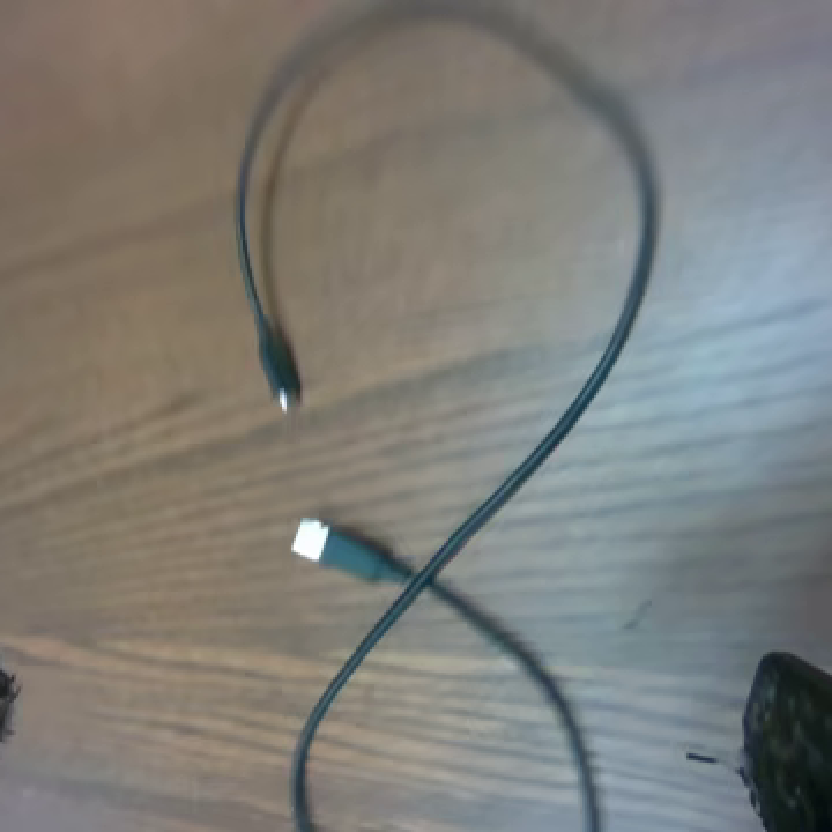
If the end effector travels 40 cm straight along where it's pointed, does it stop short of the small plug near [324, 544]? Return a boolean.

False

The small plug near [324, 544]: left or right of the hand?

Left

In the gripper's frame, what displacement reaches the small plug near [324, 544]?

Left: 2.6 cm, then down: 10.6 cm, then forward: 18.5 cm

